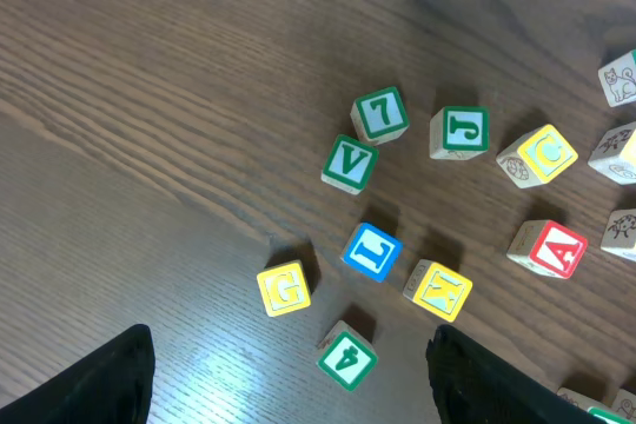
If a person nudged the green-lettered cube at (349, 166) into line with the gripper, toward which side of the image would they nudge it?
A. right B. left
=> B
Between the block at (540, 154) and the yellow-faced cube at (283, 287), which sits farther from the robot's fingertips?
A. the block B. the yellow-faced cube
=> A
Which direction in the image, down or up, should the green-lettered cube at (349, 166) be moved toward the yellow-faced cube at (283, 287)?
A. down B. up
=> A
